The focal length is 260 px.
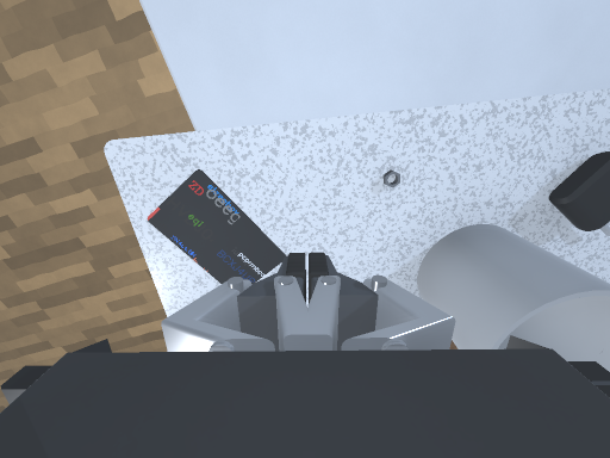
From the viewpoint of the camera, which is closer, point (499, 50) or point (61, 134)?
point (499, 50)

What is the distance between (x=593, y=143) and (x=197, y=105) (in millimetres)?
252

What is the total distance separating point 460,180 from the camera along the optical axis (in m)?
0.175

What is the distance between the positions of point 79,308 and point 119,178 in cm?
124.1

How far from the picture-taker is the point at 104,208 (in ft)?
2.932

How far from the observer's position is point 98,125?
0.793 metres

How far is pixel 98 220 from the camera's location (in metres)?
0.910

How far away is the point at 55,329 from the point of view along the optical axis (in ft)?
3.575

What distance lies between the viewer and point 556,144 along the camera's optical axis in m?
0.168

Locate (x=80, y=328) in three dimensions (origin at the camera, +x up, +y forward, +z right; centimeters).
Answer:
(-41.8, 109.2, -94.5)

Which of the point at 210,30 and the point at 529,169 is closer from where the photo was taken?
the point at 210,30

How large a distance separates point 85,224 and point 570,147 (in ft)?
3.958

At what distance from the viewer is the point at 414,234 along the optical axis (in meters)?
0.189

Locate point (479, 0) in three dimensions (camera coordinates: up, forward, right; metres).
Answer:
(0.121, 0.137, 0.092)

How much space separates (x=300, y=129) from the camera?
159 mm

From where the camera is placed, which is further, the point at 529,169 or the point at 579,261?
the point at 579,261

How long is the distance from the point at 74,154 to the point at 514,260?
1115 millimetres
